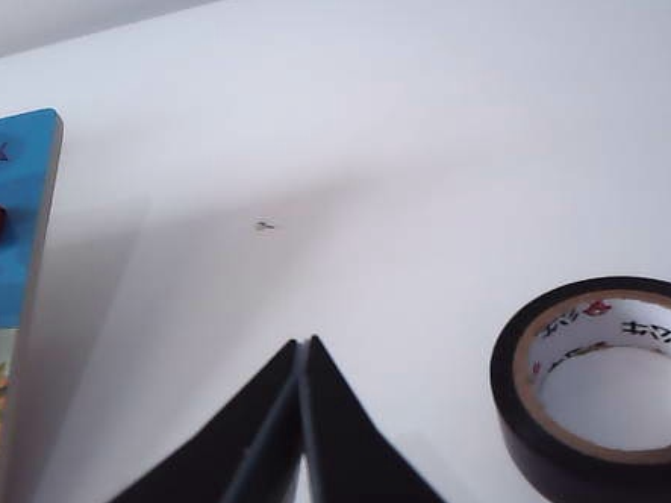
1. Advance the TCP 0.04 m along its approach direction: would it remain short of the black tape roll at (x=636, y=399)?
No
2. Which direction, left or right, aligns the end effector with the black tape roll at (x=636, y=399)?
Right
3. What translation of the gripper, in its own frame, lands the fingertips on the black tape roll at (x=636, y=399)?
0.082 m right, then 0.030 m down, then 0.026 m forward
